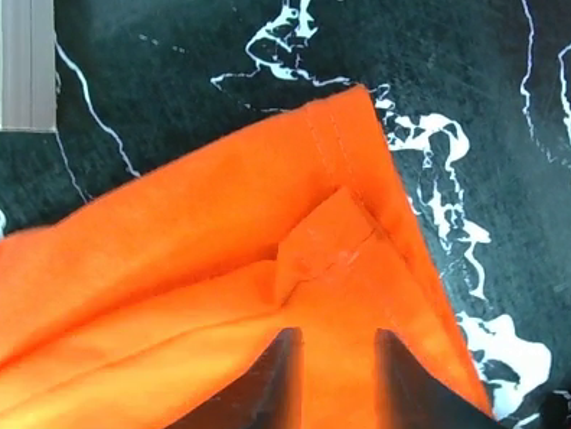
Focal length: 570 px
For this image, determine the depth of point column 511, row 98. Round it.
roughly 17 centimetres
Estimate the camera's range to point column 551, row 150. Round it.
roughly 17 centimetres
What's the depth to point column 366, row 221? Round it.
roughly 16 centimetres
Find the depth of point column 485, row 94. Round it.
roughly 17 centimetres
